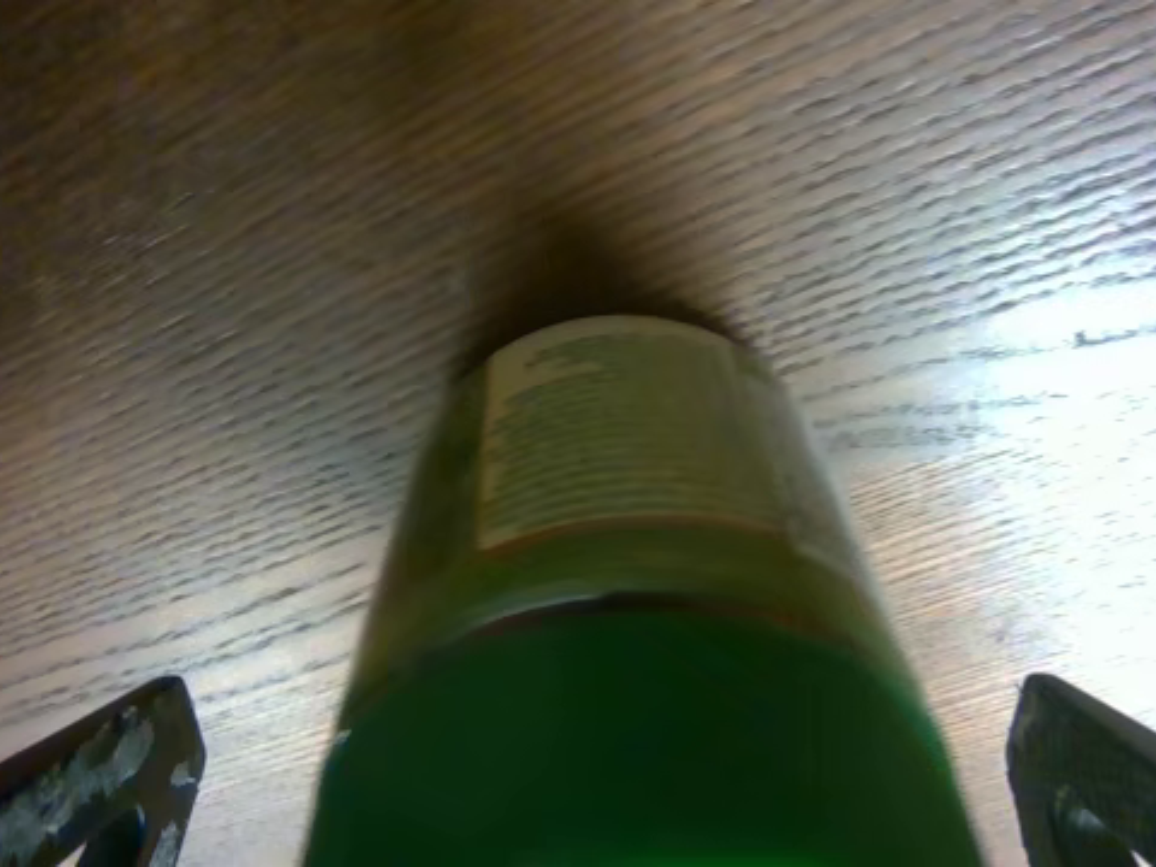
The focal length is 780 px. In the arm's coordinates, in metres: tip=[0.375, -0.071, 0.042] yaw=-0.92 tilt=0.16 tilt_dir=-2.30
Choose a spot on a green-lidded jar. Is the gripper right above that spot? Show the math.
Green-lidded jar: pixel (632, 702)
Going straight down, the gripper lands at: (604, 469)
Error right in the image ~ 0.001 m
Error up in the image ~ 0.031 m (as if seen from straight overhead; perspective puts the point's pixel below the landing spot)
Image right, in the arm's axes = (cos(yaw), sin(yaw)) = (cos(-0.92), sin(-0.92)) = (0.606, -0.796)
Image up, in the arm's axes = (-sin(yaw), cos(yaw)) = (0.796, 0.606)
Move = error right * image right + error up * image up = 0.001 * (0.606, -0.796) + 0.031 * (0.796, 0.606) = (0.025, 0.018) m
Goal = tip + move = (0.375, -0.071) + (0.025, 0.018) = (0.400, -0.053) m
Length of the move = sqrt(0.025**2 + 0.018**2) = 0.031 m
Lined up (within 0.02 m)? 0.031 >= 0.02, so no
